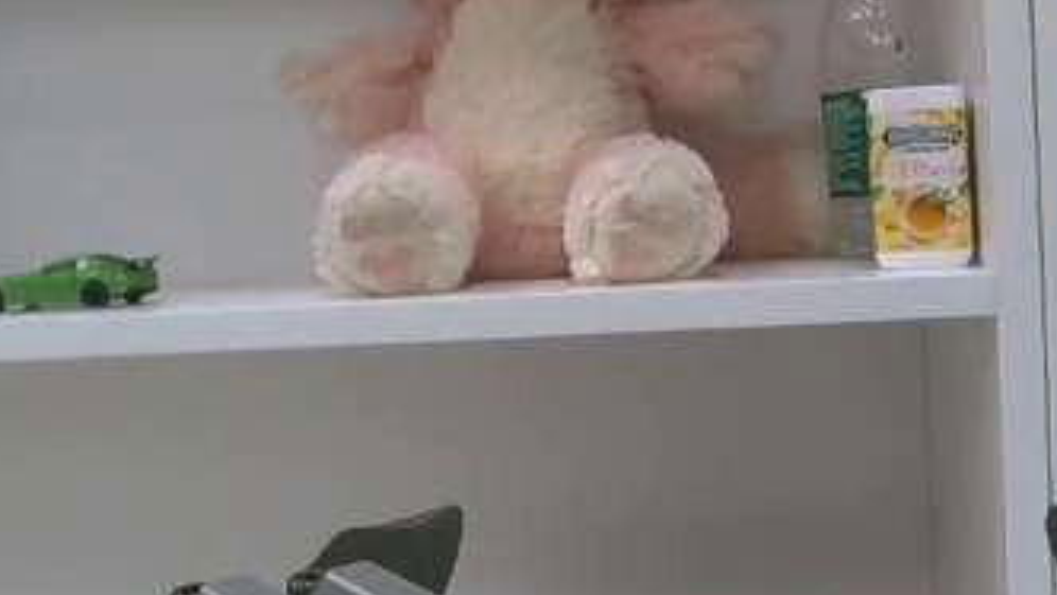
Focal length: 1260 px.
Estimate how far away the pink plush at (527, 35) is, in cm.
63.8
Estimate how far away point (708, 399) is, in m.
0.758
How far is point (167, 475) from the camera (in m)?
0.773
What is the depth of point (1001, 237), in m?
0.513
